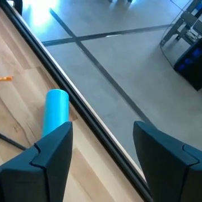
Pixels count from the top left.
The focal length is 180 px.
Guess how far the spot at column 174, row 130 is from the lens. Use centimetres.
181.6 centimetres

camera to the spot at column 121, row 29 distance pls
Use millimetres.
2602 millimetres

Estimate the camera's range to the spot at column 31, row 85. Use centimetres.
41.4 centimetres

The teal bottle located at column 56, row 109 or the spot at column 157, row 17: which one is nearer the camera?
the teal bottle located at column 56, row 109

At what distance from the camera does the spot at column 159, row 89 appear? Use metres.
2.108 metres

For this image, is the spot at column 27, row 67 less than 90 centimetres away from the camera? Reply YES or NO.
YES

